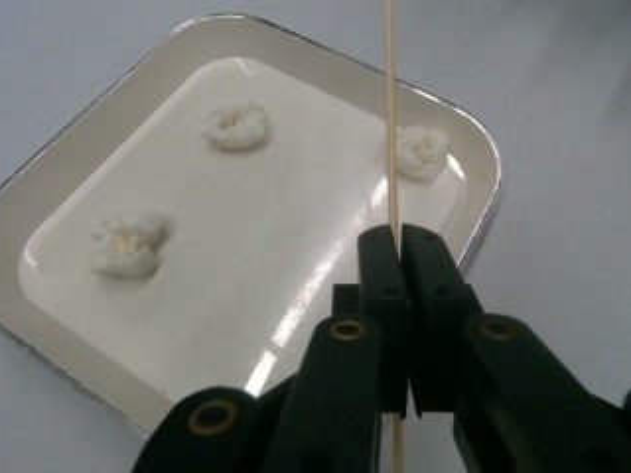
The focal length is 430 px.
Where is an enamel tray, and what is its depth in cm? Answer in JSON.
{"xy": [190, 330], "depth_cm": 14.6}
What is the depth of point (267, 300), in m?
0.15
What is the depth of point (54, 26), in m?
0.21
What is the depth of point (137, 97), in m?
0.18
